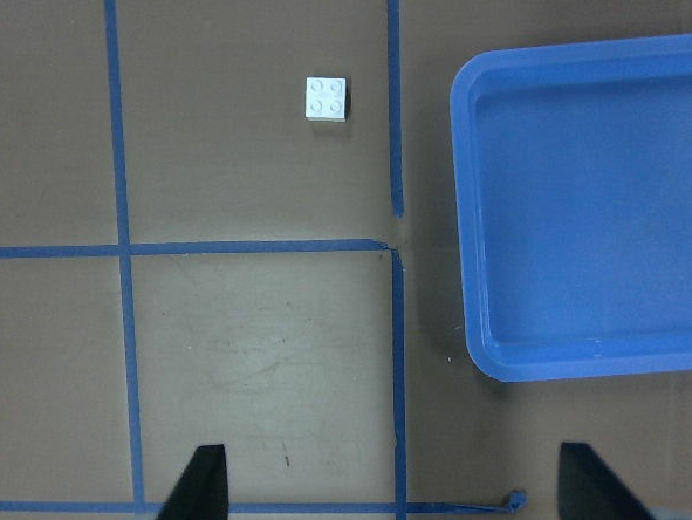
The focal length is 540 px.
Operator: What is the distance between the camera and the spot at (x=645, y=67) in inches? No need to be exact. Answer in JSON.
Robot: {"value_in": 17}
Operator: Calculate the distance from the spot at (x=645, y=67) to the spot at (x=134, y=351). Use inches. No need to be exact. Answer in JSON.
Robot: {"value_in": 20}
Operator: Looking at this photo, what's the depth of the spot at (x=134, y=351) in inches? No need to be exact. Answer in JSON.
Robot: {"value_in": 20}
